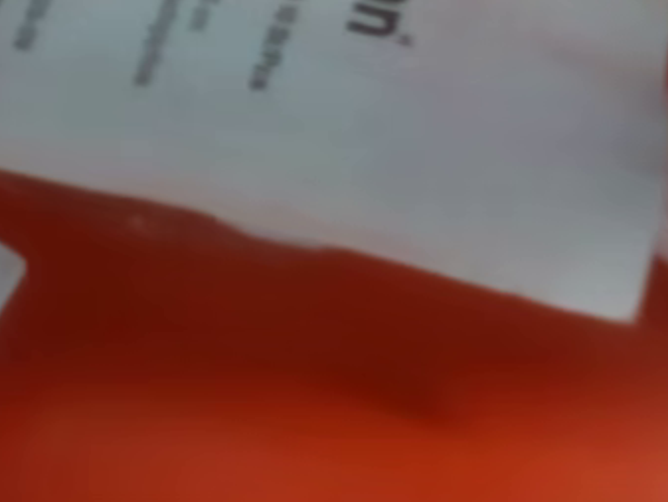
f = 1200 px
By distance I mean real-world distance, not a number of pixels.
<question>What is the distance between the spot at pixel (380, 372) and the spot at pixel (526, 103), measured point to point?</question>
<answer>0.031m.</answer>
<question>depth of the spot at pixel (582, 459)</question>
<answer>0.117m.</answer>
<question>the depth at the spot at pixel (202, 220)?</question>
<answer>0.129m.</answer>
